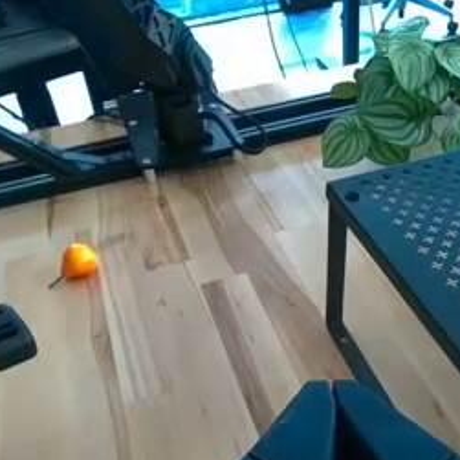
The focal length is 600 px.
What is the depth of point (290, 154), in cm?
71.8
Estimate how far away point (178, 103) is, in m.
0.67
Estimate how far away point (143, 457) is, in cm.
41.6
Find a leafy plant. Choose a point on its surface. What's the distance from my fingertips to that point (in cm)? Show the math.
Where the fingertips would meet: at (340, 399), depth ≈ 10.9 cm
Leafy plant: at (407, 88), depth ≈ 57.8 cm
Ahead = object depth - fingertip depth = 57.8 - 10.9 = 46.9 cm
Right of the fingertips ≈ 11.1 cm
Down from the fingertips ≈ -22.2 cm
Distance = √(ahead² + right² + down²) = √(46.9² + 11.1² + (-22.2)²) = 53.1 cm
